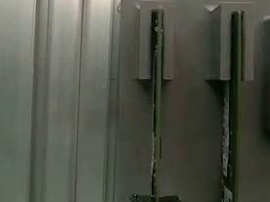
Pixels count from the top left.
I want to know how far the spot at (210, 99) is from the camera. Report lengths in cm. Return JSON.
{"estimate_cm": 19.4}
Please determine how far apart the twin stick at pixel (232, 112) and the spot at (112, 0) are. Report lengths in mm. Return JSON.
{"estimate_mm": 84}
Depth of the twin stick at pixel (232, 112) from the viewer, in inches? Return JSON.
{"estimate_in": 7.0}
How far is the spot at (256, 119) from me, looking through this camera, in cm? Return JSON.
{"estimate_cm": 19.5}
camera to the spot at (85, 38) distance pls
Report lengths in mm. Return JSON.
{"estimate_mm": 200}
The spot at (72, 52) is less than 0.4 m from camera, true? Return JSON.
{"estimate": true}
